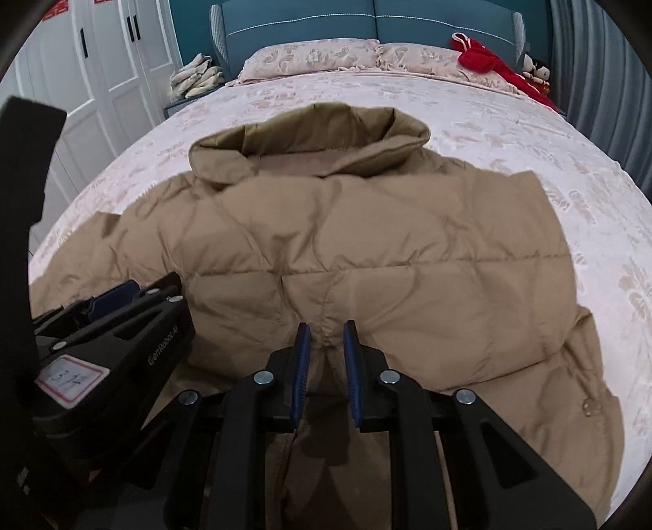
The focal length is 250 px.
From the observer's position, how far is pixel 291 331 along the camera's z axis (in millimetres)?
126

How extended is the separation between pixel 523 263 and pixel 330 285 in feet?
0.412

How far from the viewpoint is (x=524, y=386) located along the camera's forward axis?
0.282 ft

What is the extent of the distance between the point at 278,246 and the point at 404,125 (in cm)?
16.8

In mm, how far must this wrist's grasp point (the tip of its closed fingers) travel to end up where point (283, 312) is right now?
27

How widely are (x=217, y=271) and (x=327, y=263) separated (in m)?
0.069

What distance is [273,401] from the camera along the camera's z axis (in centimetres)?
6.8

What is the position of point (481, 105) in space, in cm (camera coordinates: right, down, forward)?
(43.9, -44.9, 50.1)

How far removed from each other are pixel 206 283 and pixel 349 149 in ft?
0.689

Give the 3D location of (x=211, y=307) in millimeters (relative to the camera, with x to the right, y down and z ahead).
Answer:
(-67, 25, 133)

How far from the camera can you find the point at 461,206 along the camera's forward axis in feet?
0.499

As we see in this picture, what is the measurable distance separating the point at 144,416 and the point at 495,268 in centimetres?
17.8

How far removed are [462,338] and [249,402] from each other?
4.14 inches

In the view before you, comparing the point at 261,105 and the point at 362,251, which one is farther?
the point at 261,105

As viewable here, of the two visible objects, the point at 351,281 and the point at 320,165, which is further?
the point at 320,165

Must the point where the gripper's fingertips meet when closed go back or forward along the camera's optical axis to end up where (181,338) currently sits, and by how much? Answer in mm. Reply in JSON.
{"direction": "back", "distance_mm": 52}

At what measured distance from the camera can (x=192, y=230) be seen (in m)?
0.159

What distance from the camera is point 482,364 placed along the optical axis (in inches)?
3.95

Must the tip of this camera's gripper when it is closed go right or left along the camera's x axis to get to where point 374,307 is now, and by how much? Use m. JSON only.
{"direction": "right", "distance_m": 0.023}

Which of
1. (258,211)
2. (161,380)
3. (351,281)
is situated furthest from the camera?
(258,211)

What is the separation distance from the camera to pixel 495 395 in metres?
0.088

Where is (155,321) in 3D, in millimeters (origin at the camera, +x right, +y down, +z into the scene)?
(-55, 18, 65)

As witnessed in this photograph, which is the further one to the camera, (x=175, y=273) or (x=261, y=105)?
(x=261, y=105)

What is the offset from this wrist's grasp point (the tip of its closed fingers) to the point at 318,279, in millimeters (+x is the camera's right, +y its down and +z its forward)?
(-5, -28, 6)

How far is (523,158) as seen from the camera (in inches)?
11.35

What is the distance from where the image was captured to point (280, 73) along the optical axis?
2.808 ft

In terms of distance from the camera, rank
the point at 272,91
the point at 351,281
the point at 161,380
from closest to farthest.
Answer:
the point at 161,380 < the point at 351,281 < the point at 272,91
